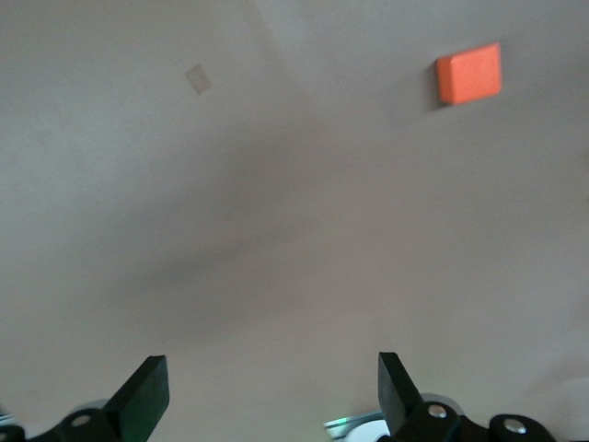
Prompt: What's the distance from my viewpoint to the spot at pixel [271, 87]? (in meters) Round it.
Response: 0.43 m

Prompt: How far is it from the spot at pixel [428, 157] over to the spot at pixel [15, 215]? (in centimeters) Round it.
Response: 59 cm

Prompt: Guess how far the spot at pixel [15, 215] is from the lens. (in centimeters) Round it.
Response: 52 cm

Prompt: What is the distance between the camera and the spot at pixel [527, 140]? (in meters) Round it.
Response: 0.45 m

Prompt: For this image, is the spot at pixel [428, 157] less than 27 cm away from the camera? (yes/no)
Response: no

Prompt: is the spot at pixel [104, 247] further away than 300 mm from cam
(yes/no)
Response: yes

